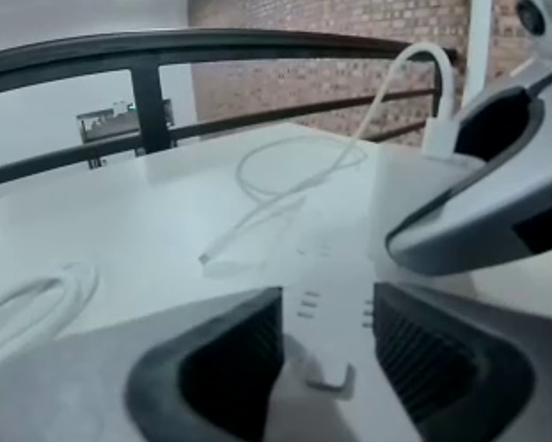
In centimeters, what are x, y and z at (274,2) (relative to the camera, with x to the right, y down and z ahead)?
(-8.7, -224.4, 219.4)

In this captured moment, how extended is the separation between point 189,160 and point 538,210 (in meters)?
0.408

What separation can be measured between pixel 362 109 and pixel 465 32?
36.92 inches

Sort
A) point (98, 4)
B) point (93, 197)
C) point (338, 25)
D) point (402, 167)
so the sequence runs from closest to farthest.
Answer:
point (402, 167) < point (93, 197) < point (338, 25) < point (98, 4)

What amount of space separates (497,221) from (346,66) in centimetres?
220.3

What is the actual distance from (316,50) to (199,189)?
0.650 m

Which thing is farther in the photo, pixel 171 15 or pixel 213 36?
pixel 171 15

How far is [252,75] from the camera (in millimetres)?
2993

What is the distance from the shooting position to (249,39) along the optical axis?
0.570 meters

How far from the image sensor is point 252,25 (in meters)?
2.641

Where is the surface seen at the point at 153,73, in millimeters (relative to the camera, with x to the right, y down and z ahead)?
(-277, -304, 504)

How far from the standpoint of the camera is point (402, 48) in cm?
87.3

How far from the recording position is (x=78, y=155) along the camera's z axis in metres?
0.529

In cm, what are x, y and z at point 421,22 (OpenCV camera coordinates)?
(89.5, -121.2, 119.9)

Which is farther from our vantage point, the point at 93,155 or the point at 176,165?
the point at 93,155

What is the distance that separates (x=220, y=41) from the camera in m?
0.539

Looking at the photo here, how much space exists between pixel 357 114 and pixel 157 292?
2.083 metres

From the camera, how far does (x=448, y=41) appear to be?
1131 mm

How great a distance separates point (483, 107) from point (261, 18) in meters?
3.250

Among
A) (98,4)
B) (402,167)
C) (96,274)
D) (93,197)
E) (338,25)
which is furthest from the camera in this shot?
(98,4)

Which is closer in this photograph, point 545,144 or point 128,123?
point 545,144

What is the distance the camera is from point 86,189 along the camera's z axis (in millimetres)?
331

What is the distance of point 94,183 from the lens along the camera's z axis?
348 mm
